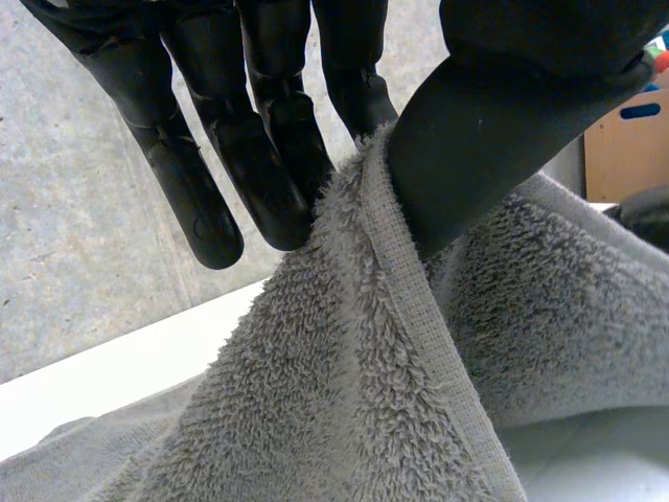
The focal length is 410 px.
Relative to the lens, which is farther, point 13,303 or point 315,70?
point 315,70

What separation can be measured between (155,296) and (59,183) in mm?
201

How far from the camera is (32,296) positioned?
1.763ft

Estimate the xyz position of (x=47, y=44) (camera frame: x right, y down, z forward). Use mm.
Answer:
(-364, -266, 515)

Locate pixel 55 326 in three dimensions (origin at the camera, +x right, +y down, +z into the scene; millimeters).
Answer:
(-382, 99, 555)

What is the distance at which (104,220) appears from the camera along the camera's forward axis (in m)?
0.573

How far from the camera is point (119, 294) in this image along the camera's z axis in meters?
0.594

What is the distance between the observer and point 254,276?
70.7 cm

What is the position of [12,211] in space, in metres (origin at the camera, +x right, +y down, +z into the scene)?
(-0.410, -0.054, 0.515)

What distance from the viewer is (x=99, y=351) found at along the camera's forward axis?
56.5 centimetres

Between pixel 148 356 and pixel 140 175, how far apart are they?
10.13 inches

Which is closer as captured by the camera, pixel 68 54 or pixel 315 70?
pixel 68 54

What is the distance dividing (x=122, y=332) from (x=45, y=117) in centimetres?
30.6

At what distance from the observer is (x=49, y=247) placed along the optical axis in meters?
0.541

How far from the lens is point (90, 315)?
22.68 inches

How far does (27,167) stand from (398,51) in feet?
2.207

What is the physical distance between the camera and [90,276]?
57.1 cm

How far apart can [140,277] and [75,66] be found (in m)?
0.295

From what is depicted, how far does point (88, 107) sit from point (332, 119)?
394mm

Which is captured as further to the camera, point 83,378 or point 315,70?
point 315,70

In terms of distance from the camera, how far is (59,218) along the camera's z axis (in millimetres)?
543
